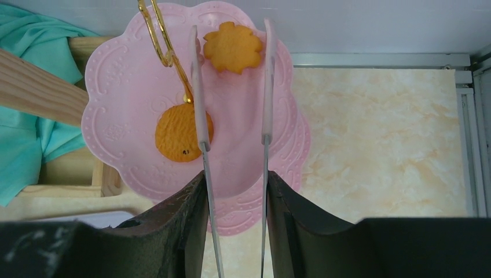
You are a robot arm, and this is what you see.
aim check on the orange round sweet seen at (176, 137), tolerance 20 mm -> nope
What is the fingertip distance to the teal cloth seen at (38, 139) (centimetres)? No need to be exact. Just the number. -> 39
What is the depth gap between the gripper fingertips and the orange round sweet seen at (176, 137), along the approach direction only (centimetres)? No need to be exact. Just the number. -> 4
